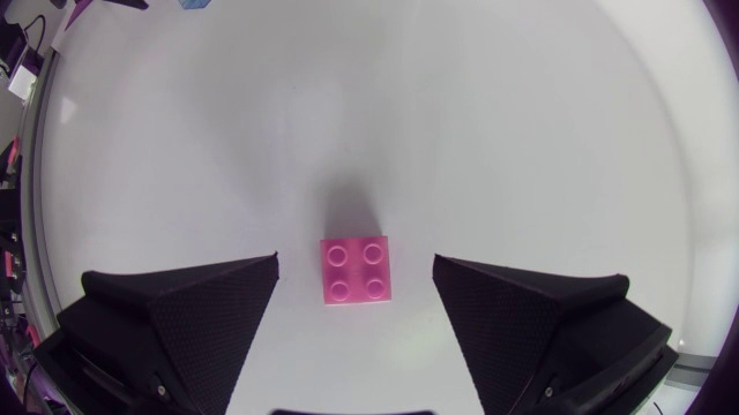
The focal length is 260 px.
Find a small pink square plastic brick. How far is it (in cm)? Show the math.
Position in the image: (355, 259)
Endpoints: (353, 237), (358, 302)
Span in the image = √((358 - 353)² + (302 - 237)²) = 65 px
Physical span ≈ 3.1 cm
Distance from the camera = focal length · physical span / span in the image = 260 · 3.1 / 65 = 12.4 cm
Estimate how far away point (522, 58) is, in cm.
16.9
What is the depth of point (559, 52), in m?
0.176
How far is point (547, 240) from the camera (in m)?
0.142
